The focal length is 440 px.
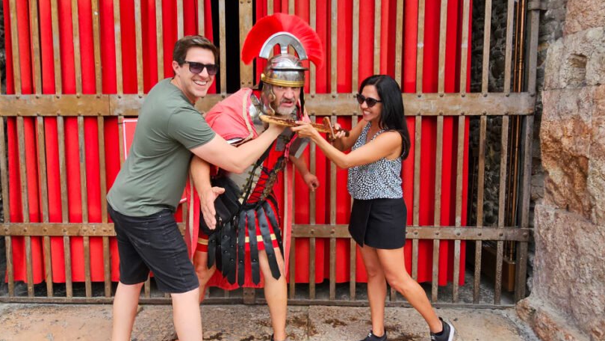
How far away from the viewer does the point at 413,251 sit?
3.31 metres

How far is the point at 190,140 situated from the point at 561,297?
2.44 meters

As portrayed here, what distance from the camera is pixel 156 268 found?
7.20ft

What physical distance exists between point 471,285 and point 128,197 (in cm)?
289

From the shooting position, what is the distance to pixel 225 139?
2.26 metres

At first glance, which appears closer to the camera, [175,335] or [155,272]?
[155,272]

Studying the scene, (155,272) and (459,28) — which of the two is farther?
(459,28)

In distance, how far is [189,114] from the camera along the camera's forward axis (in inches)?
79.5

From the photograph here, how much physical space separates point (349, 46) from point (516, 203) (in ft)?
5.52

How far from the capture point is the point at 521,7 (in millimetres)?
3230

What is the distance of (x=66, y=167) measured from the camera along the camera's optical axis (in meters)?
3.26

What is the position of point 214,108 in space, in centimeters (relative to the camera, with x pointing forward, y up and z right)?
(238, 33, -48)

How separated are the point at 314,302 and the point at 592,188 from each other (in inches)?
77.3

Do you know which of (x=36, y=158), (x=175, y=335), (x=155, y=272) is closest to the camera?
(x=155, y=272)

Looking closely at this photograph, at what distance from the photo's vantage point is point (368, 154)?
2.36m

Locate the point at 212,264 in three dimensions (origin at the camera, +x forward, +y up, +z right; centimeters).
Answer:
(253, -54, -52)

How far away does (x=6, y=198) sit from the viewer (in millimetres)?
3225

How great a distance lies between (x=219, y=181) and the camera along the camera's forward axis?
2.47 meters

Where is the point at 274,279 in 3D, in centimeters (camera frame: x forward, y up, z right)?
(257, -63, -16)

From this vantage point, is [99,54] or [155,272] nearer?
[155,272]

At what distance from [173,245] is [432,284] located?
2.18 meters

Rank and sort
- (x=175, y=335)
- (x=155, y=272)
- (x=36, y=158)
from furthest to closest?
1. (x=36, y=158)
2. (x=175, y=335)
3. (x=155, y=272)

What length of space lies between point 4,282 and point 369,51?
3.39m
